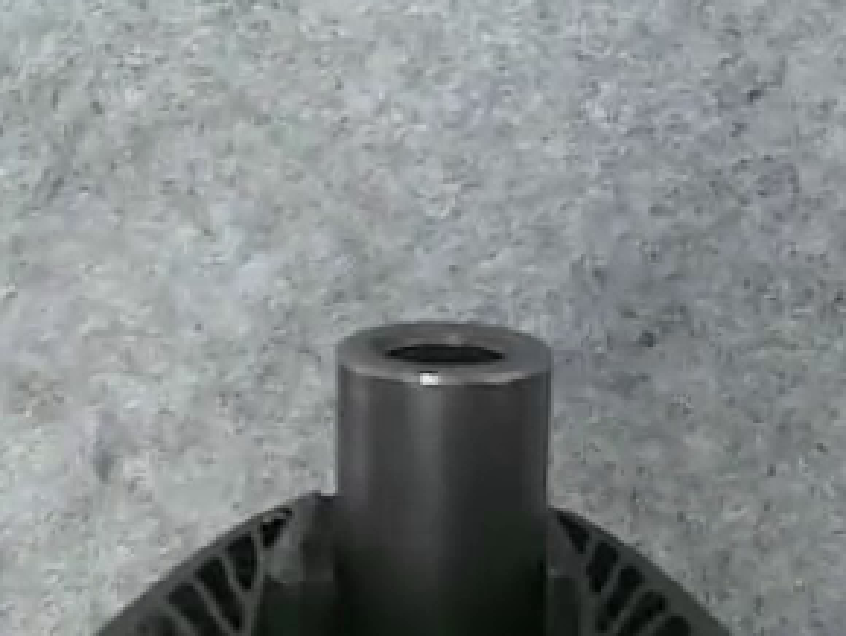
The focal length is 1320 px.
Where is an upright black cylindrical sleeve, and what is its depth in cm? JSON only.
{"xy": [441, 456], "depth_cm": 11.9}
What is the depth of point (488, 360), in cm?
13.0
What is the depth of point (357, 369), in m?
0.121
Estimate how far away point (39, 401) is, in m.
0.265
